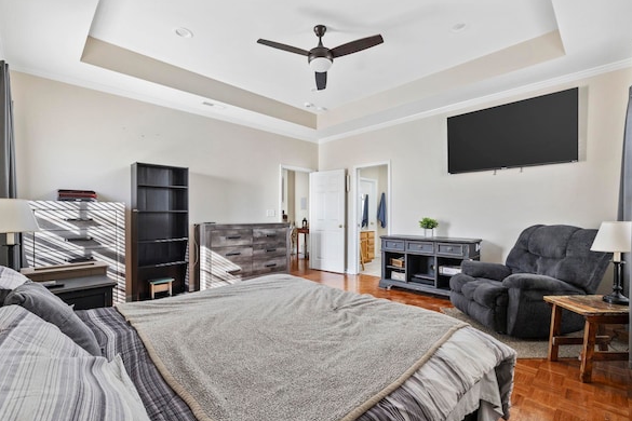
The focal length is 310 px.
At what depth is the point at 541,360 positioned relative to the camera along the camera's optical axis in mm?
2385

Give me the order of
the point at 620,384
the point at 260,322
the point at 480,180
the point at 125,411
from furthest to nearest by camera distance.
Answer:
the point at 480,180, the point at 620,384, the point at 260,322, the point at 125,411

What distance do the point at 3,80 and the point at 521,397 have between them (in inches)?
171

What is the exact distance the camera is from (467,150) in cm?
428

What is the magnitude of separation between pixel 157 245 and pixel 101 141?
1.50 m

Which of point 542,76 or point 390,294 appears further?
point 390,294

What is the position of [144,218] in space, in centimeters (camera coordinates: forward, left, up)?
(429, 234, -12)

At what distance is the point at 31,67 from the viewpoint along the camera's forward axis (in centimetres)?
352

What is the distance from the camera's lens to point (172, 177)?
4.56 metres

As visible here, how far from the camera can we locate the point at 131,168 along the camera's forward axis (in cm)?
416

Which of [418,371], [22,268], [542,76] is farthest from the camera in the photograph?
[542,76]

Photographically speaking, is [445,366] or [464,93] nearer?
[445,366]

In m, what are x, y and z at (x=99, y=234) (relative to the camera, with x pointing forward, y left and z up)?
(3.62, 2.48, -0.28)

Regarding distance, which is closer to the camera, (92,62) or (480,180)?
(92,62)

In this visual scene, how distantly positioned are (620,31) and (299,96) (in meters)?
3.68

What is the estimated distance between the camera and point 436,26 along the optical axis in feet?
9.80

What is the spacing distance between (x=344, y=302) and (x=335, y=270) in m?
4.20

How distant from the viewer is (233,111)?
482cm

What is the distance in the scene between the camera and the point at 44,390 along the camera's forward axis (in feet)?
2.08

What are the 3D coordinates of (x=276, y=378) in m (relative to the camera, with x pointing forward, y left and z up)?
(1.07, 0.14, -0.59)

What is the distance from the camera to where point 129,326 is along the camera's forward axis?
5.14 ft

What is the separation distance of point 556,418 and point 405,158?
157 inches

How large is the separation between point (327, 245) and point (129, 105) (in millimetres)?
4007
